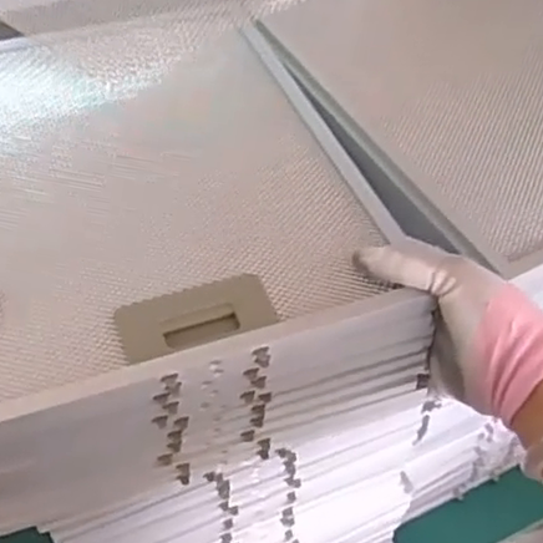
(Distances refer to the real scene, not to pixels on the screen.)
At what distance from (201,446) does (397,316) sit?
13.9 centimetres

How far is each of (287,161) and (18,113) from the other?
191mm

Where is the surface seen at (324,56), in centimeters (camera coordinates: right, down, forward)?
(5.7, -23.3, 90.2)

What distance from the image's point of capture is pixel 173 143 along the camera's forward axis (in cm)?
57.4

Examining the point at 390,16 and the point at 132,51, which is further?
the point at 390,16

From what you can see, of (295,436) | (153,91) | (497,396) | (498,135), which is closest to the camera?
(497,396)

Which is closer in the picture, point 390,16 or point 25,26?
point 25,26

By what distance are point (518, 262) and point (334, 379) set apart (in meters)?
0.146

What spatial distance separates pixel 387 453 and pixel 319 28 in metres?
0.478

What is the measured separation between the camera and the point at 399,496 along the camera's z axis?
0.727m

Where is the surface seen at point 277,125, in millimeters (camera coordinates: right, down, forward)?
(4, -102, 578)

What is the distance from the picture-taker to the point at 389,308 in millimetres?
470

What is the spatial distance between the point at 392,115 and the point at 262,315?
47.4 centimetres

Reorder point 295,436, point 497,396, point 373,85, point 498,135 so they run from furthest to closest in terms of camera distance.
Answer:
point 373,85, point 498,135, point 295,436, point 497,396

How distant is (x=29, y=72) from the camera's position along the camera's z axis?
596 millimetres

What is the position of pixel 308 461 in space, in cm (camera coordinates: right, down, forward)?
(2.7, 13.8, 58.6)

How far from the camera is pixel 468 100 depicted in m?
0.821

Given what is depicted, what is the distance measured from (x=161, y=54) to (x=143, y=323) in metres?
0.262

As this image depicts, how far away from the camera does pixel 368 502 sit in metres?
0.714

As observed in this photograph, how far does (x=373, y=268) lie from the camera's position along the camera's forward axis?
472 mm

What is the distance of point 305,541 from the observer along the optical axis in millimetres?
683

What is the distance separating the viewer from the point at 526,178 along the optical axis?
786 millimetres
